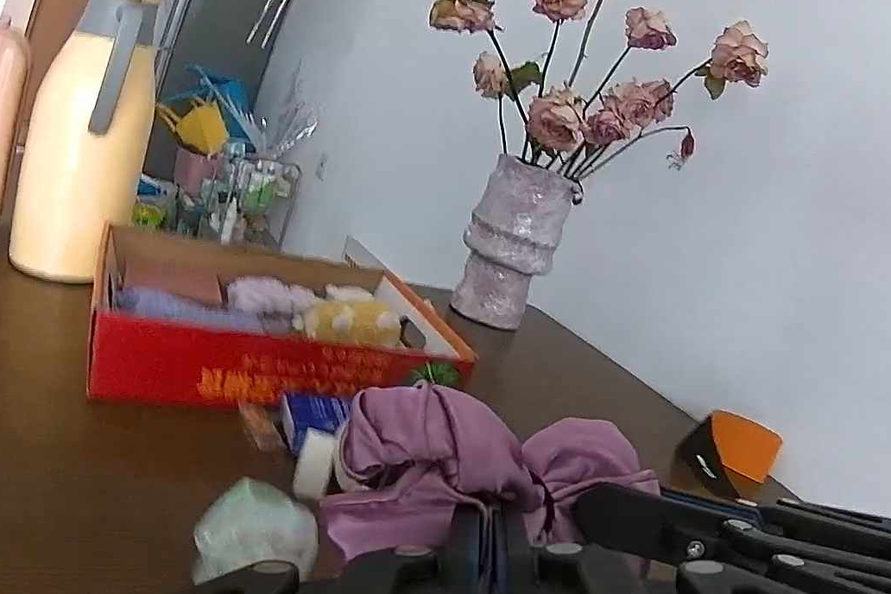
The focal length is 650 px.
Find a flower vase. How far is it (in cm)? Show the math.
Pixel: (519, 214)
Opposite edges: (466, 228), (551, 259)
Size in pixels = √((551 − 466)² + (259 − 228)²) = 90 px
Real size ≈ 13.0 cm
Depth = focal length × real size / size in pixels = 650 × 13.0 / 90 = 93.9 cm
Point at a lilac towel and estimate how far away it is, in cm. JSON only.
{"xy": [432, 448], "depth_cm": 15.0}
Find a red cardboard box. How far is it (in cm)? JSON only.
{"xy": [140, 358], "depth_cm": 41.6}
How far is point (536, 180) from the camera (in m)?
0.857
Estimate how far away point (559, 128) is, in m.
0.700
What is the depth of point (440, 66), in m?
1.553
